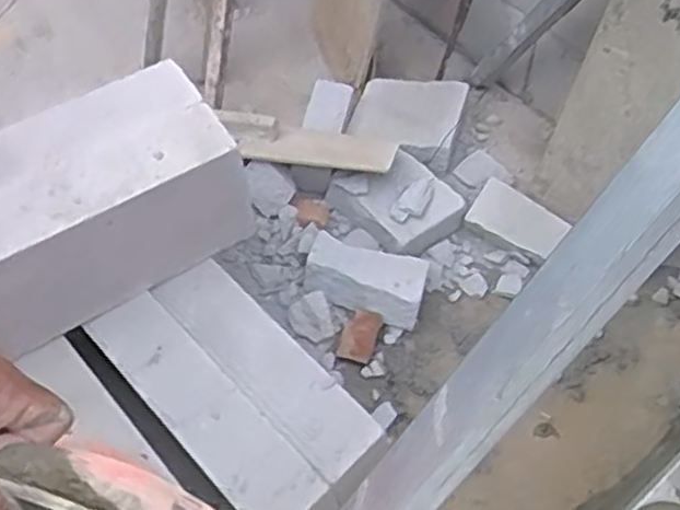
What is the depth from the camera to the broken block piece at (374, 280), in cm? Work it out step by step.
Edge pixels: (305, 264), (422, 298)
Actual span parallel to the image plane ≈ 19.8 cm
Span in pixels = √((422 − 305)² + (298 − 264)²) = 122 px
Focal length ≈ 780 px
Depth = focal length × actual span ÷ span in pixels = 780 × 19.8 ÷ 122 = 126.6 cm
